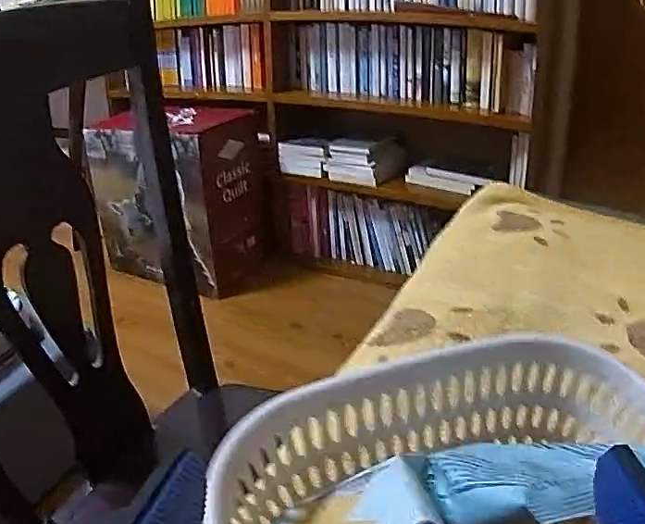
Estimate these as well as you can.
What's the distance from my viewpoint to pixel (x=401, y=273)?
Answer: 5.9 feet
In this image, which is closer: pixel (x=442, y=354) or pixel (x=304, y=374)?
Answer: pixel (x=442, y=354)
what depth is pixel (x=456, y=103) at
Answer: 4.9 feet
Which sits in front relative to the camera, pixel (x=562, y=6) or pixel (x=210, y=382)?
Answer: pixel (x=210, y=382)
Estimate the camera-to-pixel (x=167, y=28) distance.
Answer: 6.3 feet
